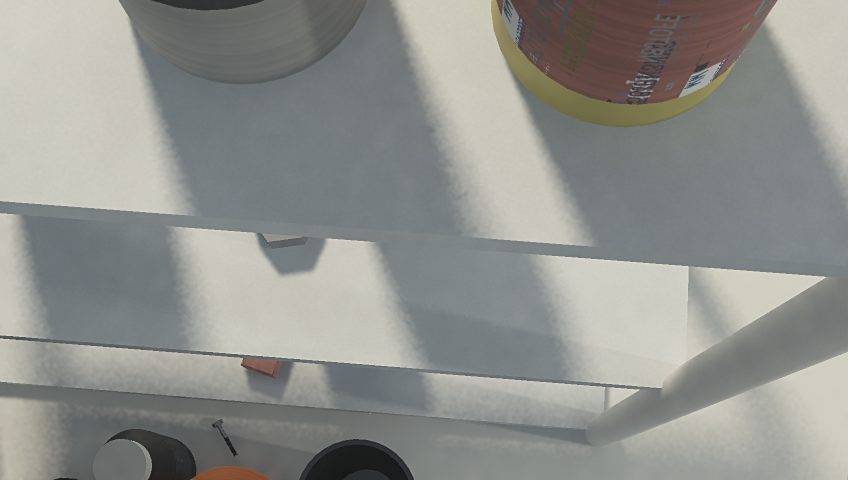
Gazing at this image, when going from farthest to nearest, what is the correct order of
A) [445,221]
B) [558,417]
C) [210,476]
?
[558,417] → [210,476] → [445,221]

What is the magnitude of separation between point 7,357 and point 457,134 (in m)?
0.569

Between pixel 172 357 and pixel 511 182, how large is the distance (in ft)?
1.732

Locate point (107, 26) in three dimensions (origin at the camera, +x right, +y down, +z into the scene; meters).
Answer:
(-0.074, -0.050, 0.266)

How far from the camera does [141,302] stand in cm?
50.2

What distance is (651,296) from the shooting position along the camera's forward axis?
50.0 cm

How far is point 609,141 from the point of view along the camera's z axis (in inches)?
10.18

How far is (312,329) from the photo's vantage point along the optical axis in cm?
49.8

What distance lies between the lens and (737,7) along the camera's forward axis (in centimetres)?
20.2

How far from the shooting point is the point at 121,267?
0.505 m

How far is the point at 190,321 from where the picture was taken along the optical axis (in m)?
0.499

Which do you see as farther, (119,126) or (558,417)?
(558,417)

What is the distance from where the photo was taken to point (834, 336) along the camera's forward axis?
0.952ft

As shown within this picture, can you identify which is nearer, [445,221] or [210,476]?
[445,221]

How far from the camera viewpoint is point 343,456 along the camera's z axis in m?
0.671

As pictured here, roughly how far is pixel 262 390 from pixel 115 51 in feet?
1.624

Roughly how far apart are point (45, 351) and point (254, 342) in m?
0.304

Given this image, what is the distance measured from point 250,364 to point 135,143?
47.8 cm

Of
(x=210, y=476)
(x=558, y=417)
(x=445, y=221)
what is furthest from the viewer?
(x=558, y=417)

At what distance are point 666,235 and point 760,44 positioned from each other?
51 mm

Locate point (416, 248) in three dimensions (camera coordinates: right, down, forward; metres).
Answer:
(-0.003, 0.004, 0.506)

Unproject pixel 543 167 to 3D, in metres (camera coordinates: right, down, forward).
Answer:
(0.027, -0.016, 0.257)

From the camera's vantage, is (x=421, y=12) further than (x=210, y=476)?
No
